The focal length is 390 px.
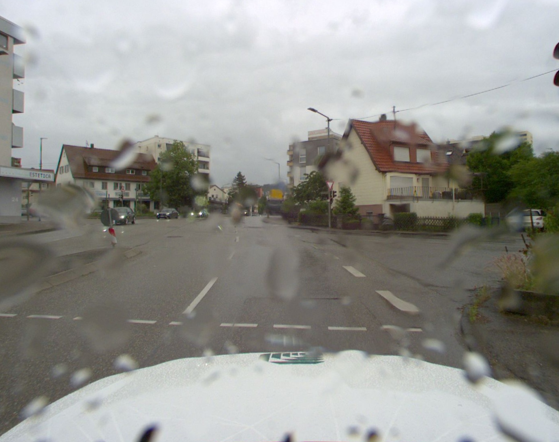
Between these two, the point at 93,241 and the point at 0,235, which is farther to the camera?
the point at 0,235

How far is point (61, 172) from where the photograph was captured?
72.7m

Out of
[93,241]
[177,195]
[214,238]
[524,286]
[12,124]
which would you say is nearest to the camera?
[524,286]

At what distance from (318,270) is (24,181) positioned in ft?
105

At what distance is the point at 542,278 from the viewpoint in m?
5.39

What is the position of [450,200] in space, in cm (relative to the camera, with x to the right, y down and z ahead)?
(1278, -153, 2893)

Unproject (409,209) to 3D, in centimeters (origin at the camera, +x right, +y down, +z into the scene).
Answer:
(943, -86, 2816)

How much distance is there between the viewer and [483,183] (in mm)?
36742

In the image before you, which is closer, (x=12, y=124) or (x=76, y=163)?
(x=12, y=124)

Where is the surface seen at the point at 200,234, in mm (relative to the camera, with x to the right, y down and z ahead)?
(-4204, 721, 21340)

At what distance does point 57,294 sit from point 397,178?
27.5m

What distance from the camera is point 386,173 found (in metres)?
30.3

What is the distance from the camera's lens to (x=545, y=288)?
5002 millimetres

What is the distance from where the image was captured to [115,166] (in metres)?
73.5

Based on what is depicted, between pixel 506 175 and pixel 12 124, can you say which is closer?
pixel 12 124

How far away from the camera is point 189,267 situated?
10132 mm

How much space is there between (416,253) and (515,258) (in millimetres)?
6906

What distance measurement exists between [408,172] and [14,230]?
89.5ft

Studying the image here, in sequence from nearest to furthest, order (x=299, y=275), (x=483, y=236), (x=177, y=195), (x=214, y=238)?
(x=299, y=275), (x=214, y=238), (x=483, y=236), (x=177, y=195)

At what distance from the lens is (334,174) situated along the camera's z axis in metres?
36.6

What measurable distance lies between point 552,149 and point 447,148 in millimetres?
27729

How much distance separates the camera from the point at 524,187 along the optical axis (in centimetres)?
2871

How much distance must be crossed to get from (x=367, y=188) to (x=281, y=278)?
2492cm
